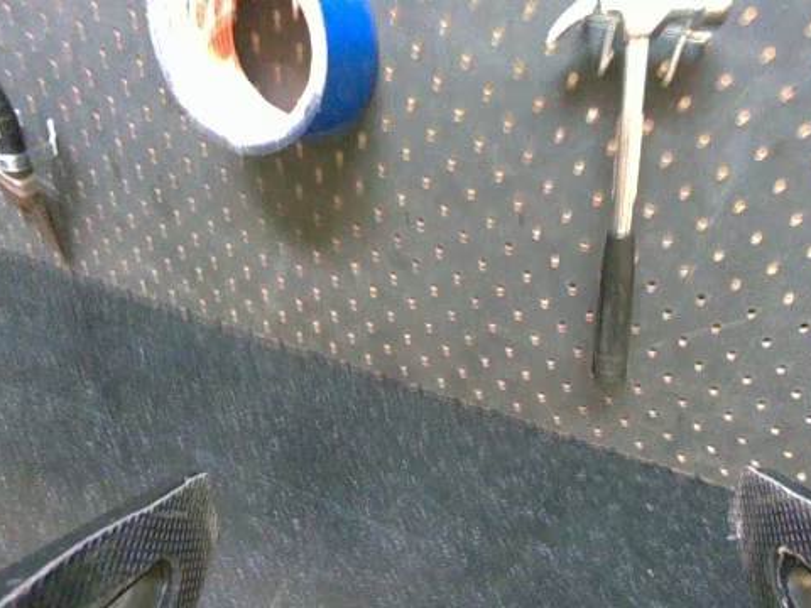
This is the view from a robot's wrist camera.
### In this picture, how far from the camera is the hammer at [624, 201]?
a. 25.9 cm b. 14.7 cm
a

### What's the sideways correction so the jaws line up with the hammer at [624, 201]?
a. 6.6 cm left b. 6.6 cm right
b

